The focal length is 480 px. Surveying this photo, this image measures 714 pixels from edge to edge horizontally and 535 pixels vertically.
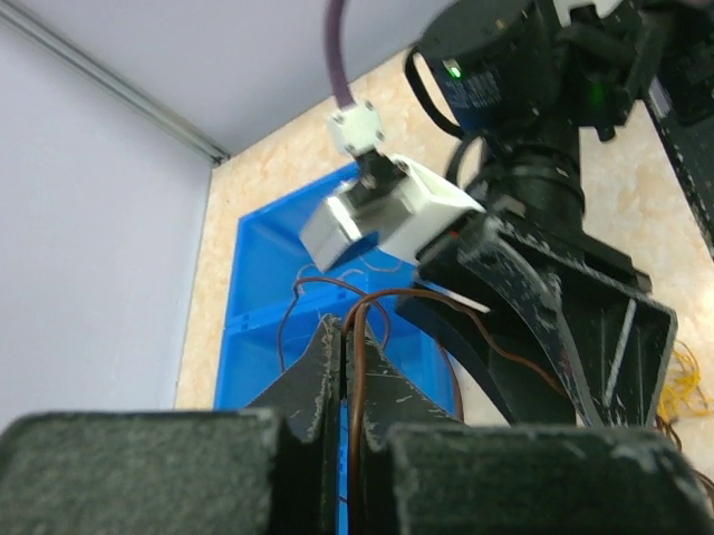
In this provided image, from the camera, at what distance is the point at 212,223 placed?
888 mm

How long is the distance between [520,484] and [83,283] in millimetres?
802

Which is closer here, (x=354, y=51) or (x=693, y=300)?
(x=693, y=300)

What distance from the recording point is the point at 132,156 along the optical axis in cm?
85.6

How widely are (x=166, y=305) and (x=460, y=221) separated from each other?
2.336ft

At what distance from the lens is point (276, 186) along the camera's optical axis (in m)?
0.807

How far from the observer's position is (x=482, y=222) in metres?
0.202

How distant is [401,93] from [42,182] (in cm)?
55.1

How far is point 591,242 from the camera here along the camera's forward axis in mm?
219

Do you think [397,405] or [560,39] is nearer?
[397,405]

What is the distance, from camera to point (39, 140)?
2.368ft

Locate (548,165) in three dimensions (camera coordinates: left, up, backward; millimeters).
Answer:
(-98, 52, -249)

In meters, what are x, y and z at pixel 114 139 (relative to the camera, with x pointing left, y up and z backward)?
(0.428, 0.225, -0.834)

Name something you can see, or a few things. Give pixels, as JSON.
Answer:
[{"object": "cable", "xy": [412, 293]}]

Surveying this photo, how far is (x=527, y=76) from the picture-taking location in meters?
0.227

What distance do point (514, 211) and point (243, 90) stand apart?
2.610ft

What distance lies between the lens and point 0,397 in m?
0.583

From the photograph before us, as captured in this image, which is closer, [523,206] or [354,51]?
[523,206]
